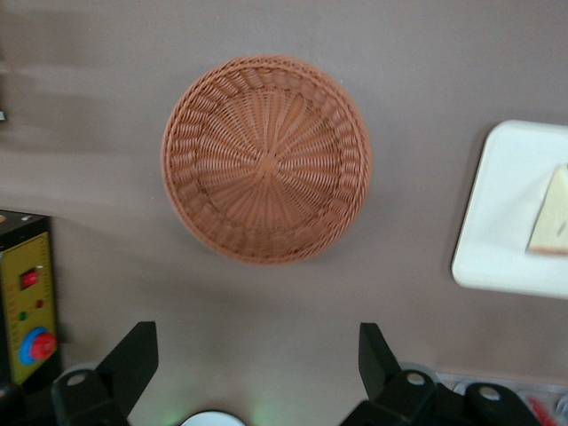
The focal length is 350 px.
<question>Which one, up or down in the camera frame, makes the tool point straight at the reddish-brown wicker basket located at [266, 160]?</question>
<answer>up</answer>
